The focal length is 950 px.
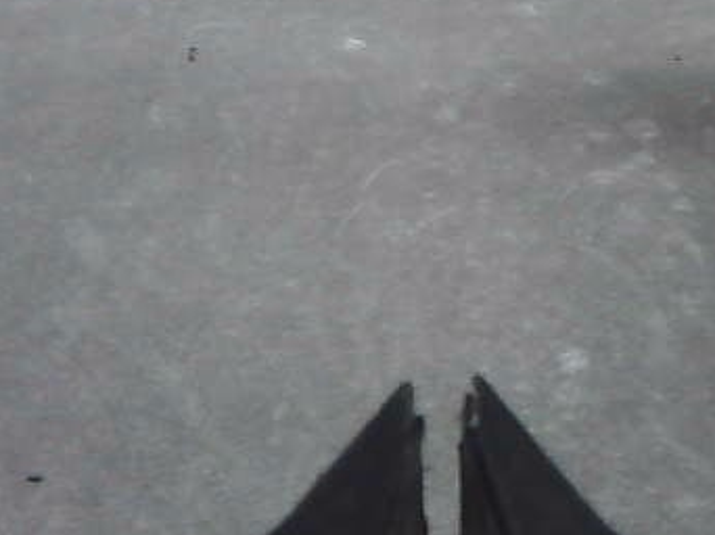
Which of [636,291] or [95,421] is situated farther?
[636,291]

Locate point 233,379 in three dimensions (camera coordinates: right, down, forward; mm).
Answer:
(-36, 33, 289)

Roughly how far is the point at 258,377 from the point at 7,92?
21.8 cm

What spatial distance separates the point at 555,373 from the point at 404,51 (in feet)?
0.760

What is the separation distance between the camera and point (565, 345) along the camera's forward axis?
0.297 metres

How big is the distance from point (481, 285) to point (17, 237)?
0.536 ft

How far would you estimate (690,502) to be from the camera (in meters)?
0.249

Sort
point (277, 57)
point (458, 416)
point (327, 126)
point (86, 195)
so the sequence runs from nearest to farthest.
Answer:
point (458, 416), point (86, 195), point (327, 126), point (277, 57)

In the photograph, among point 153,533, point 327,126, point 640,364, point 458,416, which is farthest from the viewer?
point 327,126

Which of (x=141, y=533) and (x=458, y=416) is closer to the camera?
(x=141, y=533)

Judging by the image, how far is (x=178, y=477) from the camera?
0.857 feet

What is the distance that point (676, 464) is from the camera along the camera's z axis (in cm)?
25.9

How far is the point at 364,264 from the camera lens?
0.331m

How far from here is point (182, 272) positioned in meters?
0.330

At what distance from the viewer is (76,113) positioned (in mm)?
417

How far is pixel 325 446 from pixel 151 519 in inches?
1.87

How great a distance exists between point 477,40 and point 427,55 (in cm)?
3.2

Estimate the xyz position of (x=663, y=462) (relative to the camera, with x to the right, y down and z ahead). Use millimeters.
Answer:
(84, 53, 260)

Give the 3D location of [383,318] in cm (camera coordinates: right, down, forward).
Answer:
(0.9, 1.6, 30.9)

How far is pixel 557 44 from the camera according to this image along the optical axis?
0.472 metres

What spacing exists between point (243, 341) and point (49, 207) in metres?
0.108

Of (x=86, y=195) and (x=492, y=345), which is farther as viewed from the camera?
(x=86, y=195)

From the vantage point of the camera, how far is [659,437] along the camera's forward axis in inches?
10.49
